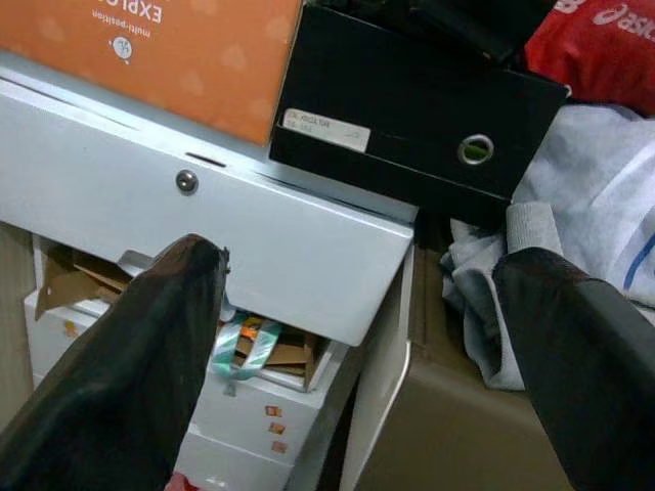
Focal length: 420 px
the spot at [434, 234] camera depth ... 15.5 in
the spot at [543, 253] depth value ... 3.6 in
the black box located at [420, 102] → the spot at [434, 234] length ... 5.5 in
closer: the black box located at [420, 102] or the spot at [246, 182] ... the black box located at [420, 102]
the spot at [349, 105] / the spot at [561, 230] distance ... 7.4 in
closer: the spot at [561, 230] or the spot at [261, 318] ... the spot at [561, 230]
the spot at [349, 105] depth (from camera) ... 12.1 in
